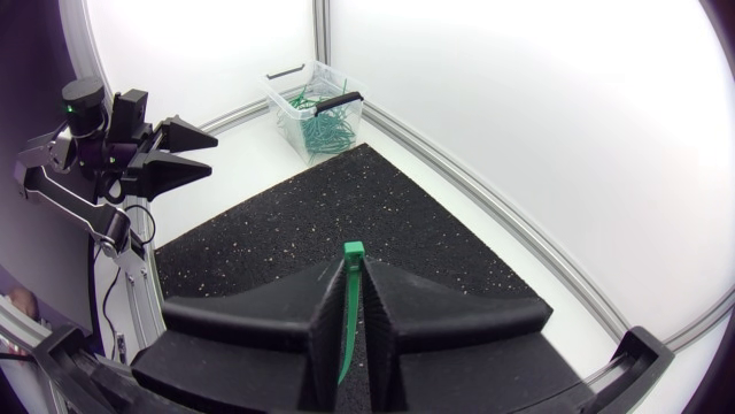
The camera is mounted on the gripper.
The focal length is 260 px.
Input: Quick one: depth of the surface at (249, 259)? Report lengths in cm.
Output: 45.0cm
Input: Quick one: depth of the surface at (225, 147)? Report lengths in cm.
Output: 69.2cm
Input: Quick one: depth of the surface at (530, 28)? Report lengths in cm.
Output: 30.4cm
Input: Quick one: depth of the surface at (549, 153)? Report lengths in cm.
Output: 39.5cm
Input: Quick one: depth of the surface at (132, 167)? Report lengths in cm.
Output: 19.2cm
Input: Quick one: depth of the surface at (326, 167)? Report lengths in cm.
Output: 61.5cm
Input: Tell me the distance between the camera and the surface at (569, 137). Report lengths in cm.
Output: 34.5cm
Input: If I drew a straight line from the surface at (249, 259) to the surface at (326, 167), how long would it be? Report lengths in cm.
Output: 28.0cm
